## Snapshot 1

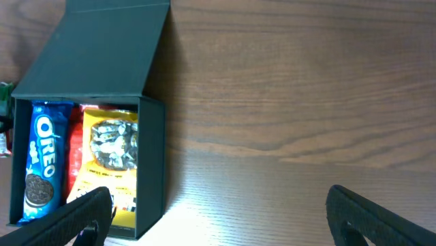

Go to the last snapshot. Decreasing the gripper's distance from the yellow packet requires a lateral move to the left.
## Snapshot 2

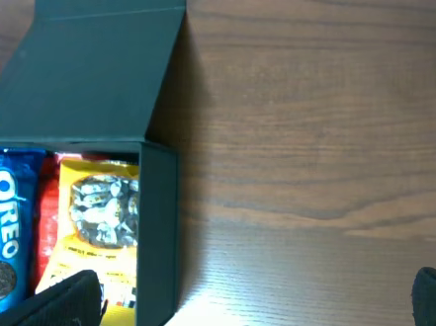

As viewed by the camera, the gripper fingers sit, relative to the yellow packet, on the right.
